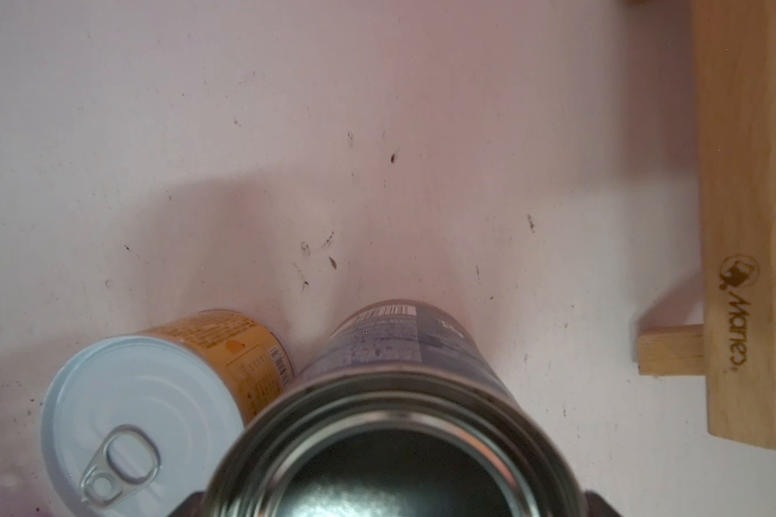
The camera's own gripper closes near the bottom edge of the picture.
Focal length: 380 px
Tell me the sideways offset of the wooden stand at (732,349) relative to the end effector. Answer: 11.2 cm to the right
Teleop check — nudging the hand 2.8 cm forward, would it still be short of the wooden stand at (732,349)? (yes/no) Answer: Yes
